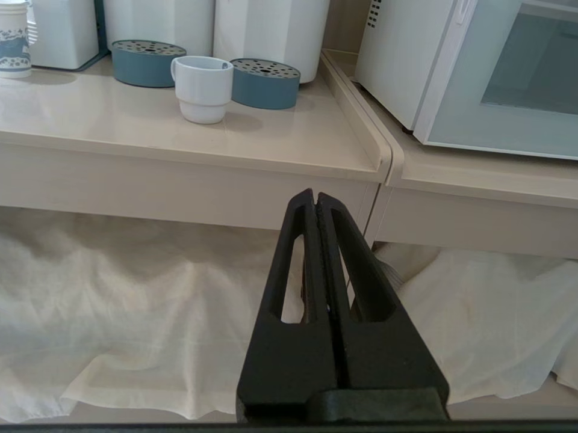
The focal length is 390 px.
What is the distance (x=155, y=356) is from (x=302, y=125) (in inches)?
19.47

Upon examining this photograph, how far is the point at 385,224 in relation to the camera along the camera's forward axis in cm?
53.9

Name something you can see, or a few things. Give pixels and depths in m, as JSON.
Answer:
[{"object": "cup", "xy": [203, 88], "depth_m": 0.499}]

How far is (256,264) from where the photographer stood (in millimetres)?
755

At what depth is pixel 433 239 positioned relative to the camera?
558 millimetres

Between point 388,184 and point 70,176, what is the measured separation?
1.268 ft

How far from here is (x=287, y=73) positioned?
0.65 metres

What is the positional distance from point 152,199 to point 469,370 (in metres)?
0.72

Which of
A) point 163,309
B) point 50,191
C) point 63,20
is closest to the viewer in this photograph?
point 50,191

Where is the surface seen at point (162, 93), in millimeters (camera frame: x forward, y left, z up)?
(615, 197, 193)

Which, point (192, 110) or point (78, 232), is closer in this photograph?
point (192, 110)

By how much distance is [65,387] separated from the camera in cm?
69.9

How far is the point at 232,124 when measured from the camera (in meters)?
0.55

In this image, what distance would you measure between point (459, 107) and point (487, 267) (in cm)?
34.4

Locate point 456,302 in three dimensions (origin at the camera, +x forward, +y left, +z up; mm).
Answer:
(770, -327, -168)

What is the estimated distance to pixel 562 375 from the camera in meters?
0.88

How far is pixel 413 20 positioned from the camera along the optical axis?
1.982ft

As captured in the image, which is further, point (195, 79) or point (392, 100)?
point (392, 100)
